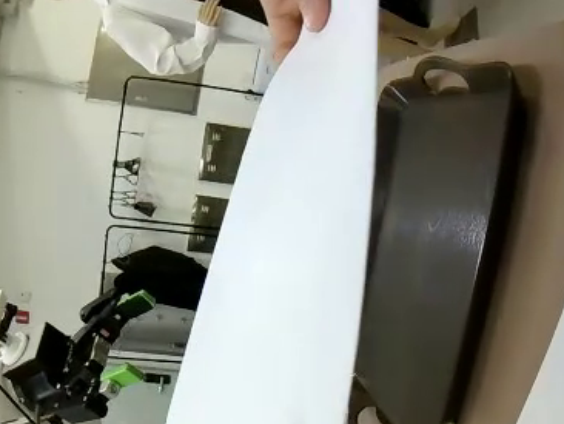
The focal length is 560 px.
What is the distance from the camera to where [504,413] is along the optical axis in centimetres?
39.1

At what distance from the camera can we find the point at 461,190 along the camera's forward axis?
0.505m

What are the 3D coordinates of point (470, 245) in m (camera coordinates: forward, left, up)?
(0.475, -0.167, -0.028)

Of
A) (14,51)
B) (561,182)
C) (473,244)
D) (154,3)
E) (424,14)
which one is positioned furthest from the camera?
(14,51)

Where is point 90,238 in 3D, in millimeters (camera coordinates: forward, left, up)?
(4162, 1489, -183)

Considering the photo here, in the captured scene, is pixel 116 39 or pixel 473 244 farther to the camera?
pixel 116 39

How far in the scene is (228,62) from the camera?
160.36 inches

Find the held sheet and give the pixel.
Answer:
(279,275)

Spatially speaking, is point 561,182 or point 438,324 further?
point 438,324

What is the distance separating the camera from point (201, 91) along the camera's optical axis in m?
4.104

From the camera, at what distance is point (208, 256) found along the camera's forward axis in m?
4.332

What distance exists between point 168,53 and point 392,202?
4.730ft

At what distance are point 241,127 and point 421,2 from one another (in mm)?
1862

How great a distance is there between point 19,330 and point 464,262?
0.453m

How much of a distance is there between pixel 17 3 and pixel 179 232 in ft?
7.370

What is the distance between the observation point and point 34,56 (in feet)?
12.767

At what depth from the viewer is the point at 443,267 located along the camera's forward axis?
0.519 m

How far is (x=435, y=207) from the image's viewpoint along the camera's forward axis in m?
0.552
